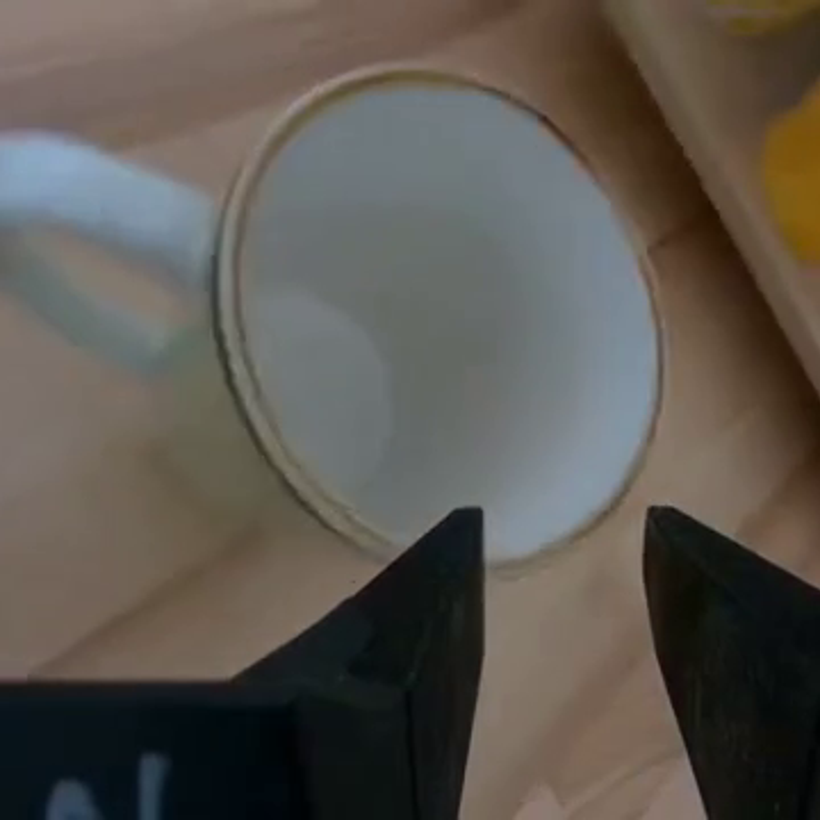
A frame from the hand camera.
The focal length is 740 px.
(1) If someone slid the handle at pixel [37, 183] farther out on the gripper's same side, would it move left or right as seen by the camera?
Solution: left
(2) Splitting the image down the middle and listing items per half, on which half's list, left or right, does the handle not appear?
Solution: right
